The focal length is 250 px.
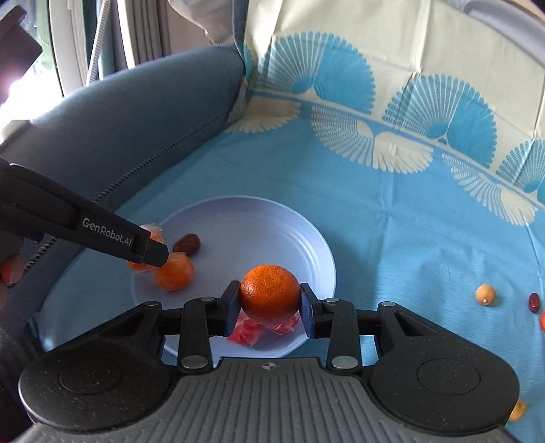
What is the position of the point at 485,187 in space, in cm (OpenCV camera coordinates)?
(43.5, -8.4, 37.6)

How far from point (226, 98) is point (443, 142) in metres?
0.468

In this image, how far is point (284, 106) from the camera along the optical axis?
1.678ft

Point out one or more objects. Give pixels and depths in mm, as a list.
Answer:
- beige round fruit [484,294]: 214 mm
- dark red date [187,242]: 262 mm
- pale lilac plate [259,218]: 295 mm

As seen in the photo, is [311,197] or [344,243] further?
[311,197]

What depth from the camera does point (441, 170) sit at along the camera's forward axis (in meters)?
0.405

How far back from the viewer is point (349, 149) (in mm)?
439

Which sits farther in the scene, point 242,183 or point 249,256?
point 242,183

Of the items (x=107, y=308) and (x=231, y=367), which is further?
(x=107, y=308)

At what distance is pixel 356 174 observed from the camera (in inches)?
15.20

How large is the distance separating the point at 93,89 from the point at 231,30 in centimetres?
43.7

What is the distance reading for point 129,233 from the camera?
108 millimetres

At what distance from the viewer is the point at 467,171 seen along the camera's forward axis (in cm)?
40.4

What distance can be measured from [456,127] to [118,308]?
0.640 metres

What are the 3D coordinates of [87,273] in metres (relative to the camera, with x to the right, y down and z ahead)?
(-0.207, 0.050, 0.231)

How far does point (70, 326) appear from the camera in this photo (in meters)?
0.190

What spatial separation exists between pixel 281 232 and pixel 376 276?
0.117 m

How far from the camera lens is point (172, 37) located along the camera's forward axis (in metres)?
0.720
